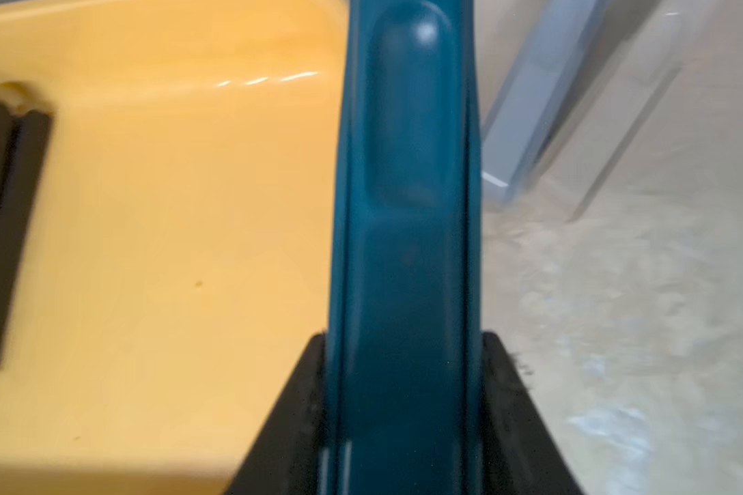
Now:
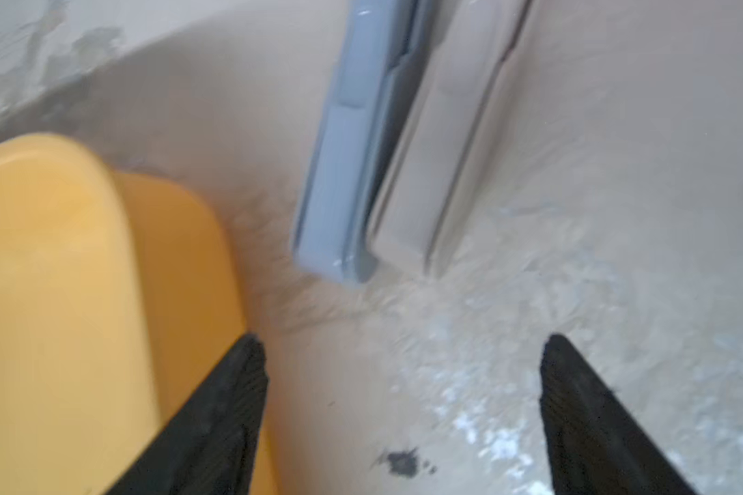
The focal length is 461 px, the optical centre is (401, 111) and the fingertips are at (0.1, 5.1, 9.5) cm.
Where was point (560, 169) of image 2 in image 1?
[684, 167]
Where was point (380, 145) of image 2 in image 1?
[559, 105]
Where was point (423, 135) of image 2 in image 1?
[601, 107]
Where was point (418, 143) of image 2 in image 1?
[596, 112]
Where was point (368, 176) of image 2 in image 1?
[545, 127]
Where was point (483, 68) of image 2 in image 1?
[661, 69]
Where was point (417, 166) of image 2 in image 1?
[591, 130]
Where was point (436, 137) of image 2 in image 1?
[611, 112]
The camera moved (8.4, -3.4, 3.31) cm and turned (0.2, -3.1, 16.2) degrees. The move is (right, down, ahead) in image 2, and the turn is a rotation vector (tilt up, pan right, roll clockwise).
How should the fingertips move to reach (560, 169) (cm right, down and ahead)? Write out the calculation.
Same point in image 1: (684, 167)
Lens distortion: small
Corrected for the turn = (684, 167) rotated by (-0.2, 3.1, -16.2) degrees = (724, 83)
Parallax in x = 724 − 560 = 164 px
Pixels from centre = 724 − 401 = 323 px
Depth = (focal length × move right − pixels from centre × move ahead) ÷ parallax = (461 × 8.4 − 323 × 3.31) ÷ 164 = (3872.4 − 1069.13) ÷ 164 = 2803.27 ÷ 164 = 17.1 cm
Right of the camera ≈ 5.9 cm
Down from the camera ≈ 2.0 cm
From the fingertips = (right, down, depth) − fingertips = (5.9, 2.0, 17.1) − (0.1, 5.1, 9.5) = (5.8, -3.1, 7.6) cm
Between the fingers? no
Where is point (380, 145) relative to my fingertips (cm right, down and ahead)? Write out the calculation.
Same point in image 1: (559, 105)
Lens distortion: small
Corrected for the turn = (559, 105) rotated by (-0.2, 3.1, -16.2) degrees = (579, 58)
Parallax in x = 579 − 380 = 199 px
Pixels from centre = 579 − 401 = 178 px
Depth = (focal length × move right − pixels from centre × move ahead) ÷ parallax = (461 × 8.4 − 178 × 3.31) ÷ 199 = (3872.4 − 589.18) ÷ 199 = 3283.22 ÷ 199 = 16.5 cm
Right of the camera = (x − centre x) × depth ÷ focal length = (380 − 401) × 16.5 ÷ 461 = -0.8 cm
Down from the camera = (y − centre y) × depth ÷ focal length = (145 − 111) × 16.5 ÷ 461 = 1.2 cm
From the fingertips = (right, down, depth) − fingertips = (-0.8, 1.2, 16.5) − (0.1, 5.1, 9.5) = (-0.9, -3.9, 7.0) cm
Between the fingers? no
